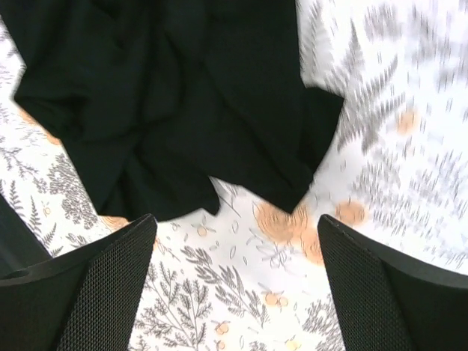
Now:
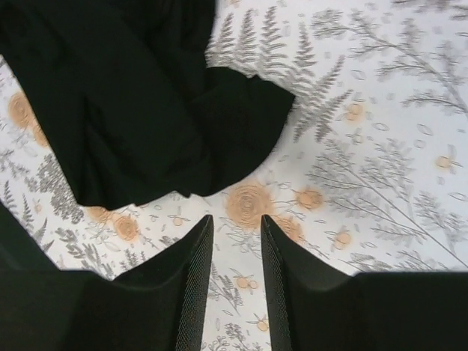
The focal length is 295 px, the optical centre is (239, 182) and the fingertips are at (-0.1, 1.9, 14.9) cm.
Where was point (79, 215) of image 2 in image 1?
[92, 221]
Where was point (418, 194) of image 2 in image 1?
out of view
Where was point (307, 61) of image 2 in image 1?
[355, 63]
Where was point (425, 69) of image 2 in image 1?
out of view
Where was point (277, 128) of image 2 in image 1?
[328, 137]
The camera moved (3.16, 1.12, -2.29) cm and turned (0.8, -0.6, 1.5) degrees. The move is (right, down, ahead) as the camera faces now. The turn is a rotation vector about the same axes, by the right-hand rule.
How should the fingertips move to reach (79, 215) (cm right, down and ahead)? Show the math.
In image 1: (92, 221)
Lens distortion: small
Without the rotation = (92, 221) rotated by (-0.8, 0.6, -1.5) degrees = (97, 229)
Shift in x = 97 - 79 = 18 px
Pixels from centre = 97 - 239 = -142 px
Depth = (focal length * move right - pixels from centre * move ahead) / shift = (295 * 3.16 - (-142) * (-2.29)) / 18 = (932.2 - 325.18) / 18 = 607.02 / 18 = 33.7 cm
Right of the camera = (x - centre x) * depth / focal length = (79 - 239) * 33.7 / 295 = -18.3 cm
Down from the camera = (y - centre y) * depth / focal length = (215 - 182) * 33.7 / 295 = 3.8 cm
Offset = (right, down, depth) - fingertips = (-18.3, 3.8, 33.7) - (-0.1, 1.9, 14.9) = (-18.2, 1.9, 18.8) cm
Would closing now pinch that exact spot? no
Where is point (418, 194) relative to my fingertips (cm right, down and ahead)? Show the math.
In image 1: out of view, so can't triangulate
Depth by eye ≈ 23.4 cm
Right of the camera ≈ 14.4 cm
Down from the camera ≈ 0.9 cm
Offset = (right, down, depth) - fingertips = (14.4, 0.9, 23.4) - (-0.1, 1.9, 14.9) = (14.5, -1.0, 8.5) cm
Would closing now pinch that exact spot? no
